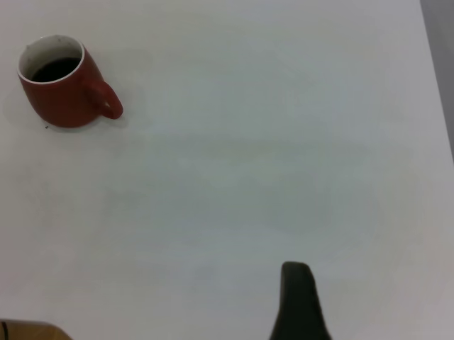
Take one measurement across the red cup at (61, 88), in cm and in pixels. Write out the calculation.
Real size ≈ 9.7 cm
Edge pixels: (32, 107), (97, 66)
Size in the image = √((97 − 32)² + (107 − 66)²) = 77 px
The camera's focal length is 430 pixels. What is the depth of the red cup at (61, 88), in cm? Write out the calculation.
Depth = focal length × real size ÷ size in the image = 430 × 9.7 ÷ 77 = 54.2 cm
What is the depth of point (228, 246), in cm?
49.6
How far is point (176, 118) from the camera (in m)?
0.584
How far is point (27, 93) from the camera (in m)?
0.531
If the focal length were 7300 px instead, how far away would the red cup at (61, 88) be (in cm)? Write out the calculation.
Depth = focal length × real size ÷ size in the image = 7300 × 9.7 ÷ 77 = 919.6 cm
